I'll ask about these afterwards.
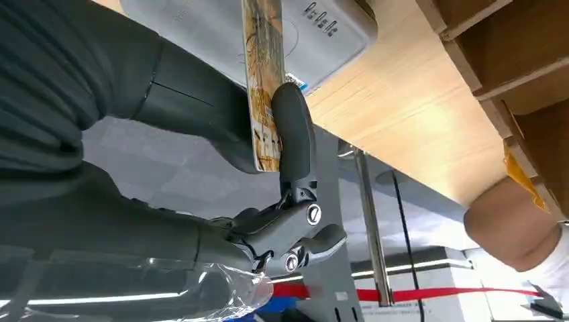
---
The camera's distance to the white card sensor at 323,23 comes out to 16.4 cm.
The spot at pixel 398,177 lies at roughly 231.1 cm from the camera.
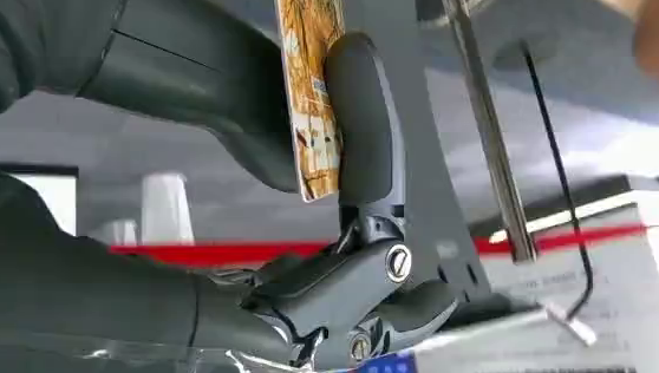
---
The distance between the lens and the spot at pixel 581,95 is 279.8 cm.
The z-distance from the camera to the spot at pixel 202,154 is 275.9 cm.
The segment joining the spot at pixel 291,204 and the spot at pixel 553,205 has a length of 299.0 cm.
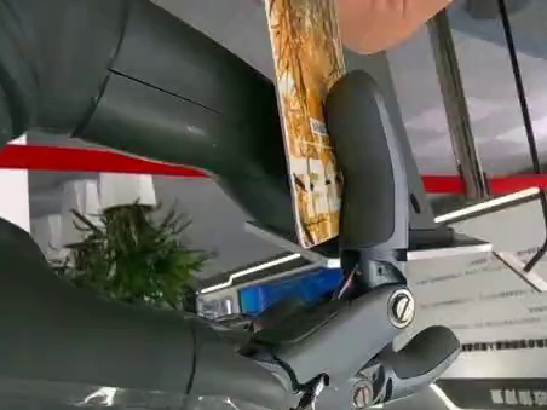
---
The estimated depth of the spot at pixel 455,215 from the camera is 611.4 cm.
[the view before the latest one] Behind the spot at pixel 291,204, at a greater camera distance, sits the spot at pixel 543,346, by 143.5 cm.
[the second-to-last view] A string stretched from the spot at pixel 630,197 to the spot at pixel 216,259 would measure 510.9 cm.
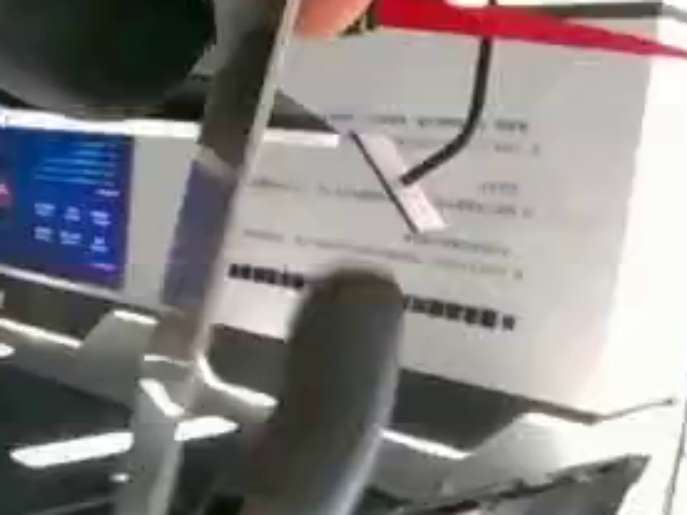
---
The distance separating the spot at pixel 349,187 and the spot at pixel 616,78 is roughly 156.3 cm.
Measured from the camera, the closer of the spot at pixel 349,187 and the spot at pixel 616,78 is the spot at pixel 616,78.
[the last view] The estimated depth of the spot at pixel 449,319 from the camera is 591.3 cm.
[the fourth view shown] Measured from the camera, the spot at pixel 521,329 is 567.9 cm away.
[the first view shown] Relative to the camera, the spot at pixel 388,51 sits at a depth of 22.4 cm.
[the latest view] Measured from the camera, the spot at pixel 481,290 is 579.3 cm away.
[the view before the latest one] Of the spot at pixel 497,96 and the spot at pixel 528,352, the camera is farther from the spot at pixel 528,352.
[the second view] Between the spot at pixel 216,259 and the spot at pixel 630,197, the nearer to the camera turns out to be the spot at pixel 216,259.
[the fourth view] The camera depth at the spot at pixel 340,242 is 634.1 cm.
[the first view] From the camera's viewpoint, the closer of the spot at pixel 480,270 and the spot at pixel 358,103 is the spot at pixel 358,103.
